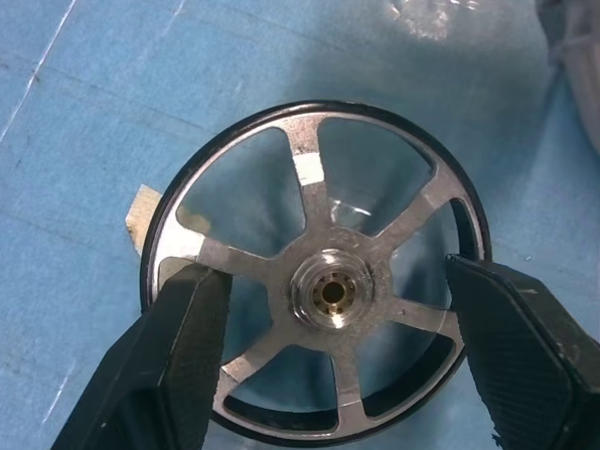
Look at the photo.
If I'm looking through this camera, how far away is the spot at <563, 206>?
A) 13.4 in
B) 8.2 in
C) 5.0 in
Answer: C
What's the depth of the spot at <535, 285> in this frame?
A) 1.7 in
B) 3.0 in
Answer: B
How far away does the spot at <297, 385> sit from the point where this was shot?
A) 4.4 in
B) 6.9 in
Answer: A
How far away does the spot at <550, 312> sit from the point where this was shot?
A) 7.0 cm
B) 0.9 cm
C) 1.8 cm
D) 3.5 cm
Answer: A
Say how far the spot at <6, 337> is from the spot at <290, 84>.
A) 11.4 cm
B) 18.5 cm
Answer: A
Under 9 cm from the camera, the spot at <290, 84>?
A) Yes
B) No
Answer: B
